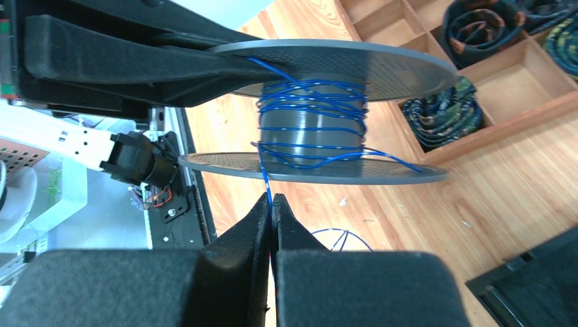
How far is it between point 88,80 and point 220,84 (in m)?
0.08

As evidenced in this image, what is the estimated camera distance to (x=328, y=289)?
0.03 metres

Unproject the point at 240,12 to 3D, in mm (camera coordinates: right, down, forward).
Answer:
(-106, -350, 684)

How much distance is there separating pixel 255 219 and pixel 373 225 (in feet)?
1.11

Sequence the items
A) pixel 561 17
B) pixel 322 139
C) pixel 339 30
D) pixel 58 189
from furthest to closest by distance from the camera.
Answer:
pixel 58 189 > pixel 339 30 > pixel 561 17 > pixel 322 139

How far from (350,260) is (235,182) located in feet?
1.69

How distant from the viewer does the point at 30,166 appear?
31.72 inches

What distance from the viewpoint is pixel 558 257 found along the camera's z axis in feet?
1.02

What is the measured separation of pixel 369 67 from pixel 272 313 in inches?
5.70

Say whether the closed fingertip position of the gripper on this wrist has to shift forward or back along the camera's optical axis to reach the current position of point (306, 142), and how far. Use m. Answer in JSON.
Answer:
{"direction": "forward", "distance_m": 0.045}

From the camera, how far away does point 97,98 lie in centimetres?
14.0

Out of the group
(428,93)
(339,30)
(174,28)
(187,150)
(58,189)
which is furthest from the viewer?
(58,189)

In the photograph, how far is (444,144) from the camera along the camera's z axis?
0.36 m

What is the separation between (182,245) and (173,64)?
0.47 meters

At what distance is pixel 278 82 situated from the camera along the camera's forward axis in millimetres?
196

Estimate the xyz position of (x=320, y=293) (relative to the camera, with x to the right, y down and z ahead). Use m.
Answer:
(0.004, 0.014, 0.031)

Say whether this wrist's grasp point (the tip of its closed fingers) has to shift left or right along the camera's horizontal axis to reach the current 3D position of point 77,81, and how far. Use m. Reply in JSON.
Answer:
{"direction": "left", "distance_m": 0.078}

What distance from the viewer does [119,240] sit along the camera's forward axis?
0.62 m

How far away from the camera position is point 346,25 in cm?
48.9

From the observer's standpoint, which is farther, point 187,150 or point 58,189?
point 58,189

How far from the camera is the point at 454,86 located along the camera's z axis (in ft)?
1.16

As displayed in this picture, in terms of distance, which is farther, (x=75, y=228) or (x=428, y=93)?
(x=75, y=228)

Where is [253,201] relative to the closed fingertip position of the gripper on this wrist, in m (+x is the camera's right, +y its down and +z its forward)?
(-0.051, 0.050, 0.359)

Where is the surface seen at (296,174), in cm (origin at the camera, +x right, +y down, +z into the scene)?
(0.6, 0.7, 15.6)

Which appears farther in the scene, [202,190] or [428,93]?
[202,190]

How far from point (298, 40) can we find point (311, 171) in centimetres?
7.1

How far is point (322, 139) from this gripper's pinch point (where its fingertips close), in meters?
0.06
